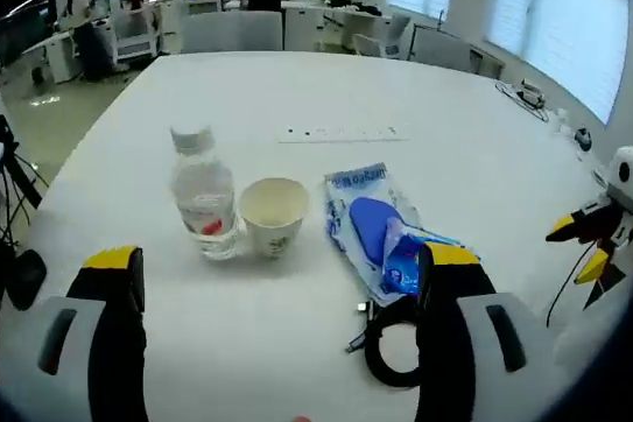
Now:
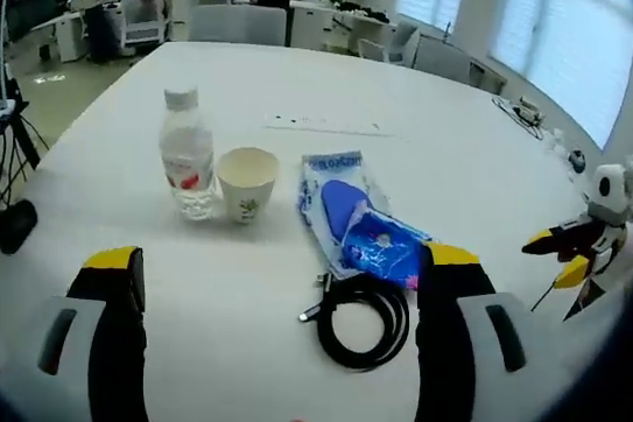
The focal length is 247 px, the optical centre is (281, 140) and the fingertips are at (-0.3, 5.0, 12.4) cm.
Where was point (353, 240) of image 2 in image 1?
[393, 263]
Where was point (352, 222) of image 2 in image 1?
[390, 244]
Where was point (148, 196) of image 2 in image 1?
[161, 232]
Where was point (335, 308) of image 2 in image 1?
[381, 334]
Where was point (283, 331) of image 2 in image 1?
[329, 362]
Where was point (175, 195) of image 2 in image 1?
[195, 239]
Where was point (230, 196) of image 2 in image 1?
[256, 233]
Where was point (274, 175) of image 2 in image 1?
[304, 210]
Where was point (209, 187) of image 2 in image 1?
[232, 227]
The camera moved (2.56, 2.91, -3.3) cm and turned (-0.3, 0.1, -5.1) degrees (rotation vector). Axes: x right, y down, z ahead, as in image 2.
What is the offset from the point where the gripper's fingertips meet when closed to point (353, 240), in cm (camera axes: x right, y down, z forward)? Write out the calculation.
In image 1: (393, 263)
Lens distortion: too large to triangulate
Depth: about 26.2 cm
Right of the camera: about 8.4 cm
Down from the camera: about 11.6 cm
Offset = (right, down, depth) - fingertips = (8.4, 11.6, 26.2) - (-0.3, 5.0, 12.4) = (8.7, 6.6, 13.8) cm
If I closed now, would that point be between the fingertips? no
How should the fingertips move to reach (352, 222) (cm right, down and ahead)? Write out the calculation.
In image 1: (390, 244)
Lens distortion: too large to triangulate
Depth: about 27.1 cm
Right of the camera: about 8.4 cm
Down from the camera: about 9.6 cm
Offset = (right, down, depth) - fingertips = (8.4, 9.6, 27.1) - (-0.3, 5.0, 12.4) = (8.7, 4.6, 14.7) cm
If I closed now, would that point be between the fingertips? no
